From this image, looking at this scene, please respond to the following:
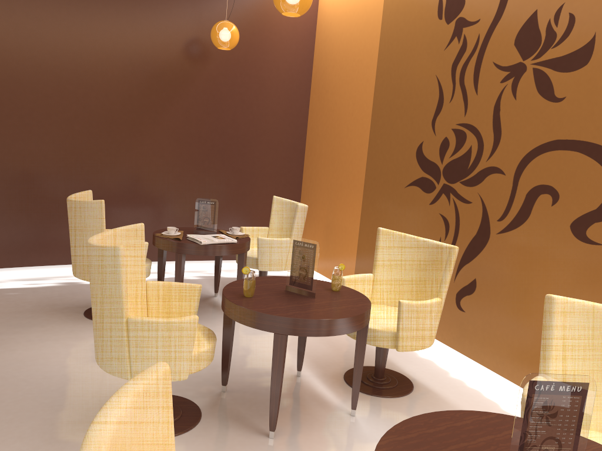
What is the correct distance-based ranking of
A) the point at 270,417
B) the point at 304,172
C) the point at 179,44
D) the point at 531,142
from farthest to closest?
the point at 304,172 → the point at 179,44 → the point at 531,142 → the point at 270,417

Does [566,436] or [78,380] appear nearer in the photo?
[566,436]

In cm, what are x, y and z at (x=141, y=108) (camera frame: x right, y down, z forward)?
(-174, -127, 568)

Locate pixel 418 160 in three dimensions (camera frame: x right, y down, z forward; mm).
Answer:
(1018, -569, 4524)

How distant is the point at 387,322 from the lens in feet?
11.2

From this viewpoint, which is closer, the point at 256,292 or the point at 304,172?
the point at 256,292

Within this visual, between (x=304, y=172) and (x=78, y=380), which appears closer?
(x=78, y=380)

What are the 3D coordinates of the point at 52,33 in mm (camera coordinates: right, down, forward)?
(-2430, -1878, 5100)

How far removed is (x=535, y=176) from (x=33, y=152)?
15.0 ft

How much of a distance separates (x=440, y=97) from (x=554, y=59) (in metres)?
1.09

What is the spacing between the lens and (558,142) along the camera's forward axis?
10.6 feet

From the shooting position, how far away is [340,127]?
19.1ft

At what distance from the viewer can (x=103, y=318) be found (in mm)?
2504

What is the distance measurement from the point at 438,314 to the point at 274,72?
4033mm

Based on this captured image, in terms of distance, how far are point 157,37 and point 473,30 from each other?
337 centimetres

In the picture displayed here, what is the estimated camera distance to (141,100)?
5.67 metres

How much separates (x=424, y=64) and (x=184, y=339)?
3.20m

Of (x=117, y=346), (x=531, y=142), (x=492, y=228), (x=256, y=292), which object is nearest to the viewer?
(x=117, y=346)

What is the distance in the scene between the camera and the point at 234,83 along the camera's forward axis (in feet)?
20.1

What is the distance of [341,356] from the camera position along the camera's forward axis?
3.98 metres

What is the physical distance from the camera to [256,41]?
20.2 ft

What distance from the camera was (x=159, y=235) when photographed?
451 centimetres

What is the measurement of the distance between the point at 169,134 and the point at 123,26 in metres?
1.19
